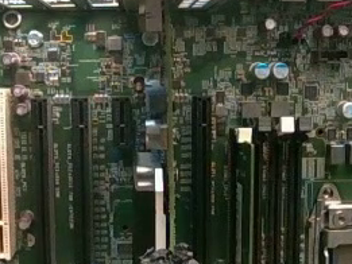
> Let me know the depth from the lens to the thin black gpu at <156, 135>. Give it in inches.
Around 8.5 inches
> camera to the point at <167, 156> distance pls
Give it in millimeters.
Around 212 millimeters
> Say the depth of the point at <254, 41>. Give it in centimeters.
Around 27.4 centimeters
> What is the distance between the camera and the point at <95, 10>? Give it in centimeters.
Around 26.5 centimeters
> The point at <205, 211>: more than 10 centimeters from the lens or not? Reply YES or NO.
YES
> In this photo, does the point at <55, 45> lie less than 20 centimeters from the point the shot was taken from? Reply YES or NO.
NO
